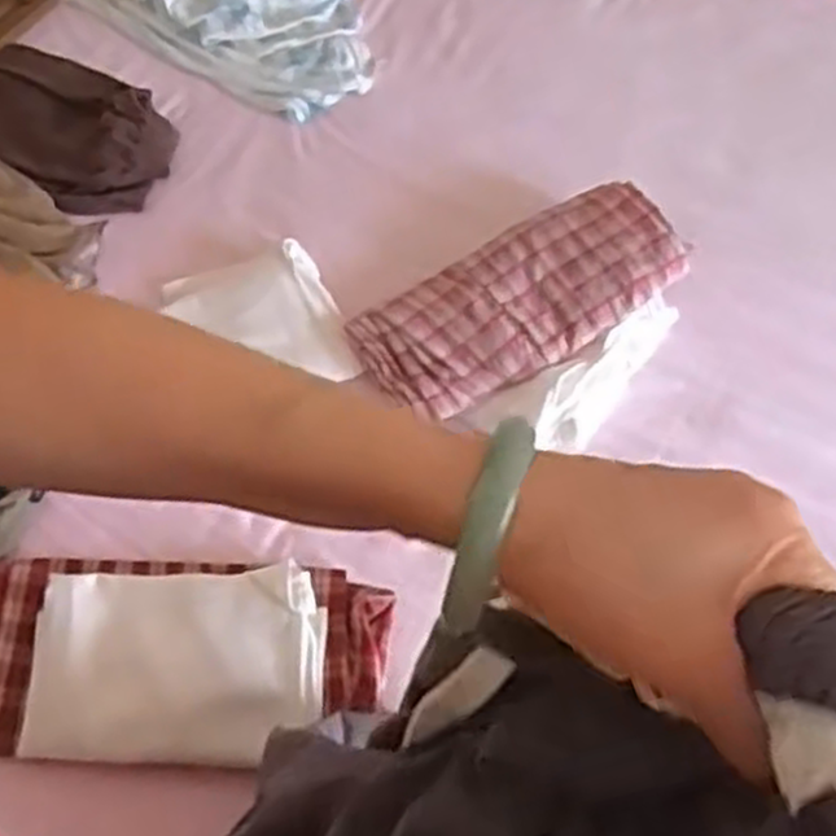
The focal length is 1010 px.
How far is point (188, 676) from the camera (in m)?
0.862
